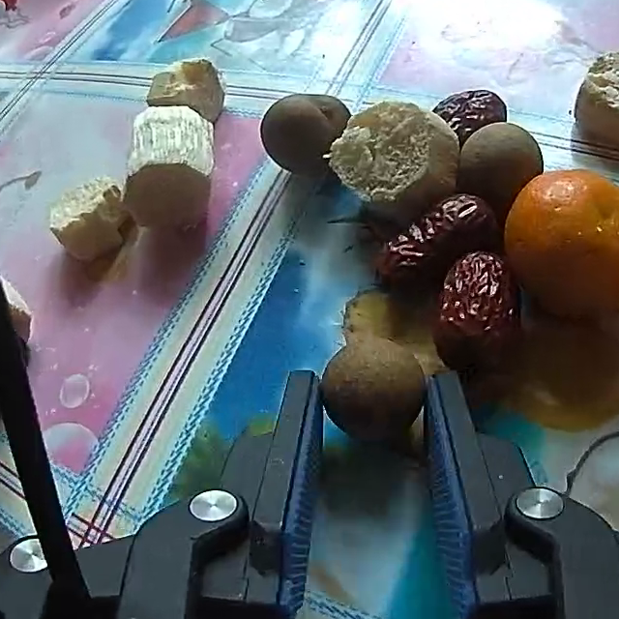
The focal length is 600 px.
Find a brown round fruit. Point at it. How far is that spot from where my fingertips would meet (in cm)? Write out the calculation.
Where the fingertips would meet: pixel (367, 405), depth ≈ 12.9 cm
Brown round fruit: pixel (300, 128), depth ≈ 15.8 cm
Forward = object depth − fingertip depth = 15.8 − 12.9 = 2.9 cm
Right of the fingertips ≈ -1.8 cm
Down from the fingertips ≈ -6.7 cm
Distance = √(forward² + right² + down²) = √(2.9² + (-1.8)² + (-6.7)²) = 7.5 cm
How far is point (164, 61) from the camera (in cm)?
22.3
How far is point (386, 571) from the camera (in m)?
0.109
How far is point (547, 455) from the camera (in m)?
0.118
